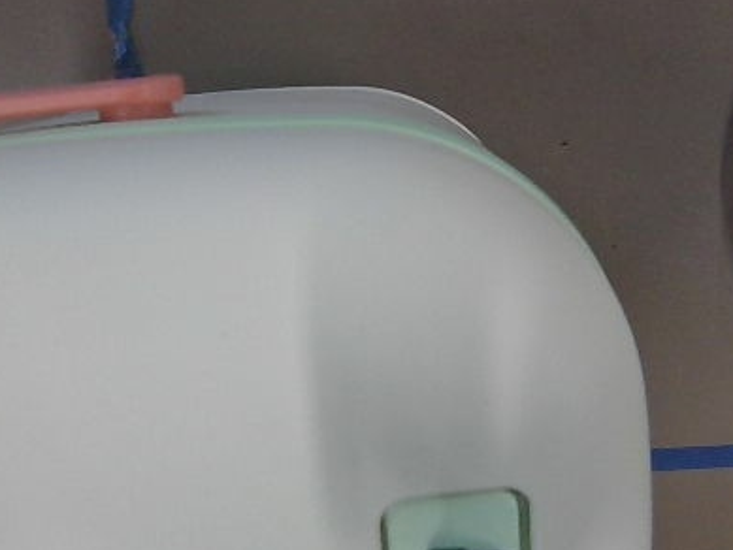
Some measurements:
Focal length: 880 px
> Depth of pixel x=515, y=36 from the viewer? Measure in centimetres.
Estimated at 30.2 cm.
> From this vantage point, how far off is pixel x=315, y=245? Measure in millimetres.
Roughly 140 mm.
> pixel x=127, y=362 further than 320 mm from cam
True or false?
False.
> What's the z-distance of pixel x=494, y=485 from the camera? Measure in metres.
The camera is 0.147 m from pixel x=494, y=485.
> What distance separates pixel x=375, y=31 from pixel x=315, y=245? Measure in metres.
About 0.182 m apart.
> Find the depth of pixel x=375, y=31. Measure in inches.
Somewhere near 11.9 in.
